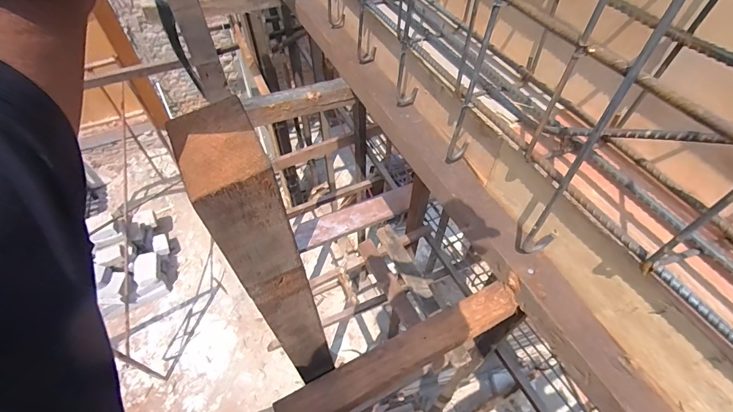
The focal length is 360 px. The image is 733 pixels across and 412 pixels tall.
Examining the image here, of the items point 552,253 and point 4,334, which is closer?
point 4,334

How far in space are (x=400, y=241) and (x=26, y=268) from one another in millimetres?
1516

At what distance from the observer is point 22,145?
120mm

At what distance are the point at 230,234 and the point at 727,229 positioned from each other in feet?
1.74

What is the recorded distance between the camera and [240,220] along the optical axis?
214mm

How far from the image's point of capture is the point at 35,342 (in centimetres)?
13.8

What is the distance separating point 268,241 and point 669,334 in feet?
1.51

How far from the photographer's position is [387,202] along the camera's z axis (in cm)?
175.7

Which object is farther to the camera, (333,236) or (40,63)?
(333,236)

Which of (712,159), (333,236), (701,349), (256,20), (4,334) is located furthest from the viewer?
(256,20)

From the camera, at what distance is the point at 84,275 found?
15.3cm

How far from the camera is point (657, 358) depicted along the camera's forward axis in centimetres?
43.5

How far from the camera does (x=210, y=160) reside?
0.20 m

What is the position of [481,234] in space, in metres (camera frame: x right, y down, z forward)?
(0.187, 0.046, 0.585)

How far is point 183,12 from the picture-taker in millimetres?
663

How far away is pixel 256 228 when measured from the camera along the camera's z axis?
0.23m

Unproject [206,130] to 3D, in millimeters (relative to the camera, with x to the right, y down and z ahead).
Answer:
(-96, -45, 214)

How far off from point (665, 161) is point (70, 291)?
64.1 cm

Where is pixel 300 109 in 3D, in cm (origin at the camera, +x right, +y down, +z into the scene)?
(-16.1, -23.6, 87.5)

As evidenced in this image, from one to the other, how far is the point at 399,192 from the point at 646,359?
135.7 cm

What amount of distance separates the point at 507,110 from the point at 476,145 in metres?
0.09

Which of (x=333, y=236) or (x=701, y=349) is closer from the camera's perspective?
(x=701, y=349)

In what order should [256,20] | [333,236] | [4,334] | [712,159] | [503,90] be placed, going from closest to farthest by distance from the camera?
1. [4,334]
2. [712,159]
3. [503,90]
4. [333,236]
5. [256,20]
